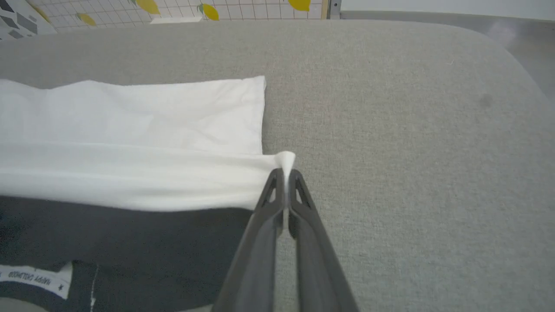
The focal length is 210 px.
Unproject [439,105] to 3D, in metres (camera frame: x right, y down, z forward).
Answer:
(0.170, -0.052, 0.219)

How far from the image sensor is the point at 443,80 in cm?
23.9

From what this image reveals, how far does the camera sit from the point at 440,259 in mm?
149

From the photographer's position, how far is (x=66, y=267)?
157 millimetres

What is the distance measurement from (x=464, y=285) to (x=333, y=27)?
31.9cm

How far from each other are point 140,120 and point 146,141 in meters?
0.031

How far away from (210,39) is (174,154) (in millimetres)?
212

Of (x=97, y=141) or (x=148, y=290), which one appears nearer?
(x=148, y=290)

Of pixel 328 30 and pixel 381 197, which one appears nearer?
pixel 381 197

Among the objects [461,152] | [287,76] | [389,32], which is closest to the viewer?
[461,152]

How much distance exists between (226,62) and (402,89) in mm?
208

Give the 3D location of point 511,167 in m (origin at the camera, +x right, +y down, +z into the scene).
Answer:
(0.212, 0.011, 0.183)

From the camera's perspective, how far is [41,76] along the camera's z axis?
0.296 m

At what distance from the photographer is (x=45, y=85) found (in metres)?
0.279

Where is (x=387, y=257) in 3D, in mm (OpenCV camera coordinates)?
(80, 74, 152)

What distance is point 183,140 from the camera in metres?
0.190

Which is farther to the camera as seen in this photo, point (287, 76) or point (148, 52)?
point (148, 52)

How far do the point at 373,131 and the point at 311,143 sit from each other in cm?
6.1

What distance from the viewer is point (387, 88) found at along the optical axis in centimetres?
23.2

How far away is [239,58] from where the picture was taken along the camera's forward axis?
0.269 meters

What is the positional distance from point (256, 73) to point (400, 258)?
228 mm

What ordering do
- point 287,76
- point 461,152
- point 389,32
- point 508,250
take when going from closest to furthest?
point 508,250, point 461,152, point 287,76, point 389,32

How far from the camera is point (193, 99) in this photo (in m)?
0.227
